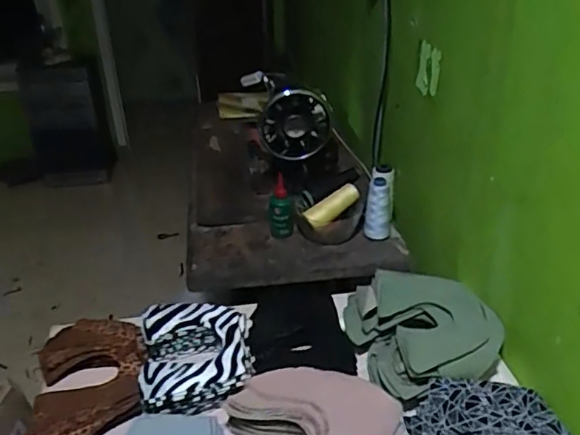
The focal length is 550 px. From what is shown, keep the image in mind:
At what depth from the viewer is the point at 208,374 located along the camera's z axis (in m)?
0.66

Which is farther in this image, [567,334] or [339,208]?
[339,208]

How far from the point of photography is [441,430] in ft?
1.98

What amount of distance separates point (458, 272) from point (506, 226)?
0.509 ft

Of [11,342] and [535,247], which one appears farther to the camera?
[11,342]

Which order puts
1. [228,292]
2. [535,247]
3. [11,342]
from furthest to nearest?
[11,342]
[228,292]
[535,247]

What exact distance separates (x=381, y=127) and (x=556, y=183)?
556 mm

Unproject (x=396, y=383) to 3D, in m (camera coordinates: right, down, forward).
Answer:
(0.126, 0.198, 0.653)

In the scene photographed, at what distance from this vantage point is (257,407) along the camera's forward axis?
617 millimetres

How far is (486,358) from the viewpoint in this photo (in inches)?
26.13

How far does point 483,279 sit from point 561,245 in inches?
7.10

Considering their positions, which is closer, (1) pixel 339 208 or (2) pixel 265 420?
(2) pixel 265 420

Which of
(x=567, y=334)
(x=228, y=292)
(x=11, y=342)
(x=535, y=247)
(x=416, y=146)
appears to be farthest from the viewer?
(x=11, y=342)

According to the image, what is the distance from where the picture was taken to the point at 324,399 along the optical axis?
62.3 cm

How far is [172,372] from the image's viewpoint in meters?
0.66

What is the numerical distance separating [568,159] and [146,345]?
557 mm

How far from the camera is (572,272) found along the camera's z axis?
1.897 feet

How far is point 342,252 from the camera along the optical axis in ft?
3.16

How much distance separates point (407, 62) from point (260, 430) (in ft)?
2.24

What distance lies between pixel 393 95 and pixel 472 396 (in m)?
0.63

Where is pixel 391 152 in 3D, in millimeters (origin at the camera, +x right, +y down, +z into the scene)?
(209, -135, 1128)

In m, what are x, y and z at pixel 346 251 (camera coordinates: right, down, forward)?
(0.099, 0.060, 0.962)

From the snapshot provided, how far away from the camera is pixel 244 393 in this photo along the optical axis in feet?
2.07
